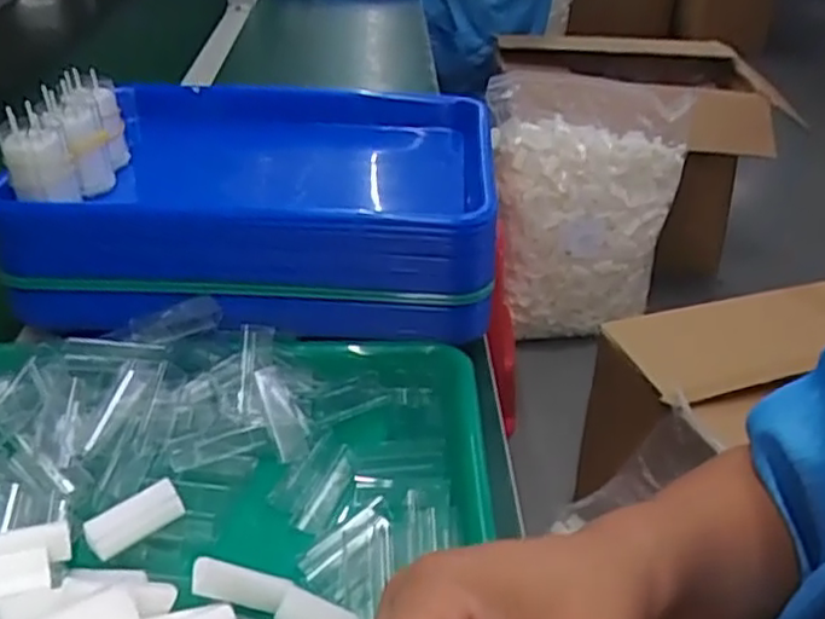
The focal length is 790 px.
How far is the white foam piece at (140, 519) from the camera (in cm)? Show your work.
Edge pixels: (88, 546), (179, 495)
True size ~ 5.3 cm
Apparent size = sqrt((179 - 88)**2 + (546 - 495)**2) = 104 px
Depth = focal length * true size / apparent size = 790 * 5.3 / 104 = 40.3 cm
